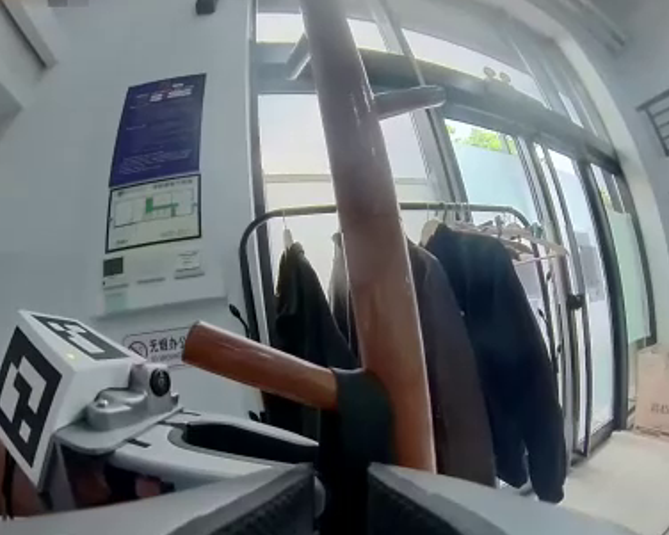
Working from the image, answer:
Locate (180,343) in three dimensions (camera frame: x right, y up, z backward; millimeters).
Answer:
(-430, -194, -667)

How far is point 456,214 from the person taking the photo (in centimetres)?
88.4

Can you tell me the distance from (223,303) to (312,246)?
11.69 inches

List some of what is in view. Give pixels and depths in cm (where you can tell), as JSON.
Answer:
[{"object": "strap", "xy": [344, 489]}, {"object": "peg", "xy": [251, 359], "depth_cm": 9.6}]

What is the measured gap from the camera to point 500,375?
50.7 cm

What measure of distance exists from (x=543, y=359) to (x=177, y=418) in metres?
0.66

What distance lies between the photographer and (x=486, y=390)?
511 mm

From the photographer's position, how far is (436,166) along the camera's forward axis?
4.551ft

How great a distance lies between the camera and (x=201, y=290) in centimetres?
69.2

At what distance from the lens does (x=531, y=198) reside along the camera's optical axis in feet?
5.19

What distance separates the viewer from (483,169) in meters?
1.53

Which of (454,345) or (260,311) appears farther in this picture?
(260,311)

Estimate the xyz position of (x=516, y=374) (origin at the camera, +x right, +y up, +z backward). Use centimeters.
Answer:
(40.5, -21.6, -48.9)

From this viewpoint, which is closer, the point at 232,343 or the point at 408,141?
the point at 232,343

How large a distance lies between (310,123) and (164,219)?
0.94 metres

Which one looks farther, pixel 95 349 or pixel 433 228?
pixel 433 228

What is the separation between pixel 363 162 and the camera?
0.14 m

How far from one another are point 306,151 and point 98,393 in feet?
4.42
